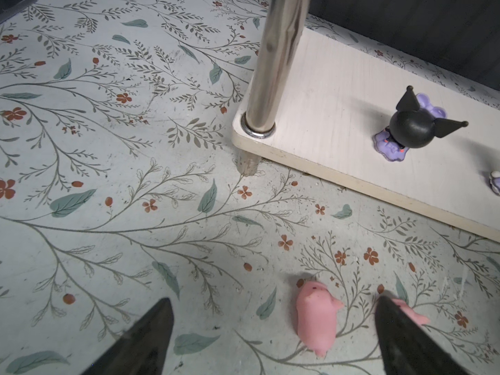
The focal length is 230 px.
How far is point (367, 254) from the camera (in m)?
0.241
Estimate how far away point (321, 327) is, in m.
0.175
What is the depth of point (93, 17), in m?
0.303
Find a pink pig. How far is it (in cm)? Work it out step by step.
Pixel: (318, 306)
Edges: (298, 314), (336, 323)
Size in the image = sqrt((336 - 298)^2 + (323 - 314)^2) = 39 px
True size: about 3.0 cm
Distance from the camera = focal length * true size / size in the image = 230 * 3.0 / 39 = 17.7 cm
